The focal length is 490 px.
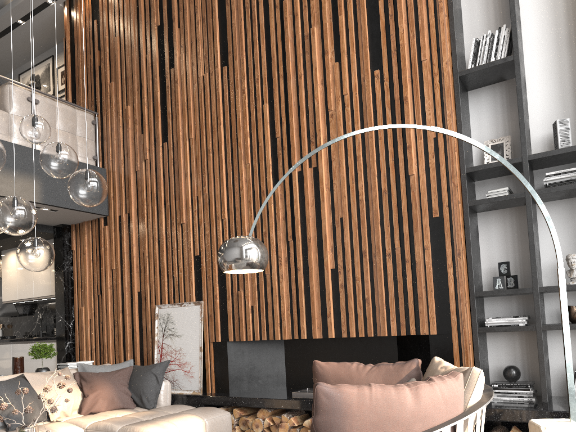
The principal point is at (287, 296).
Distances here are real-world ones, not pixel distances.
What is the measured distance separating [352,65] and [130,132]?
2981mm

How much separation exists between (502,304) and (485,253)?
0.46m

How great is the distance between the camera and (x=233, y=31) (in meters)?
5.18

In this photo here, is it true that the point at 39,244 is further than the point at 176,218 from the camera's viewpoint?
No

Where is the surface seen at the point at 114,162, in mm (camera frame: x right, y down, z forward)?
(-2177, -1680, 6178)

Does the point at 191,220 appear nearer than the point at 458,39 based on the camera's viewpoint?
No

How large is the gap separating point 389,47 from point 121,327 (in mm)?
4271

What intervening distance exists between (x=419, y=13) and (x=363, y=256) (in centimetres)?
207

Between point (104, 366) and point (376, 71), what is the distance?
157 inches

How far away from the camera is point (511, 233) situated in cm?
417

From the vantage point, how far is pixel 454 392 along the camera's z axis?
2.25m

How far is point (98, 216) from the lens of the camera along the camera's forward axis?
20.6ft

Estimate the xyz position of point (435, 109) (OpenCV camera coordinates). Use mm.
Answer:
(1210, -1536, 4049)

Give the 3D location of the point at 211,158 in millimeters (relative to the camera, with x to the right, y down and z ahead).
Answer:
(-830, -1490, 5323)

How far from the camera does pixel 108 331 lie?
6175 mm

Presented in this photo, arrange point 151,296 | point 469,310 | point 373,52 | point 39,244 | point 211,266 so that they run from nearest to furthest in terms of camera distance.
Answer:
point 39,244
point 469,310
point 373,52
point 211,266
point 151,296

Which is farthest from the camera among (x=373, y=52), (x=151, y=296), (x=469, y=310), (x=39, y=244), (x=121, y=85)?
(x=121, y=85)

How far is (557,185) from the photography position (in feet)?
12.3

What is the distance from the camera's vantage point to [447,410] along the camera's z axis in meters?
2.22

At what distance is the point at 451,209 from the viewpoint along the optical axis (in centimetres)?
396

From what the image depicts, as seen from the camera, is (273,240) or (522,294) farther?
(273,240)

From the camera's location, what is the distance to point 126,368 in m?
5.23

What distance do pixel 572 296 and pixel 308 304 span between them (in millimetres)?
2202
